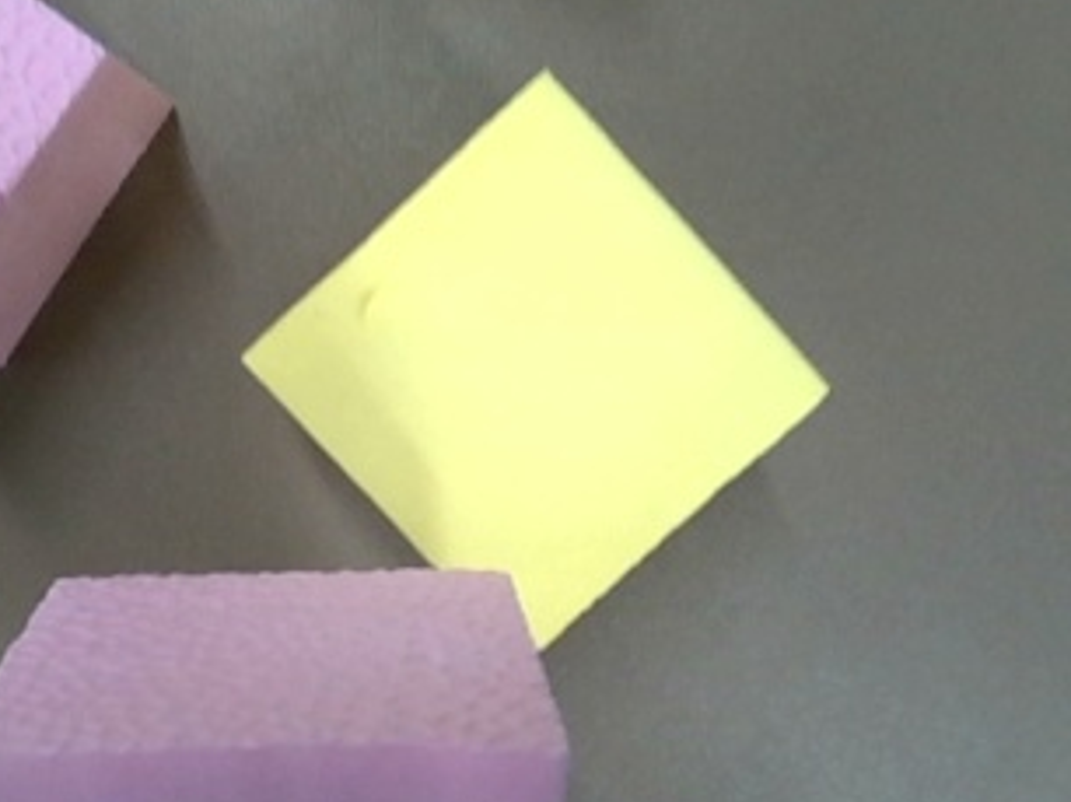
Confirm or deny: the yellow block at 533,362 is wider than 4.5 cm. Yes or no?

yes

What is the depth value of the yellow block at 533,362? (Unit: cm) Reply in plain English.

19.6 cm or so.

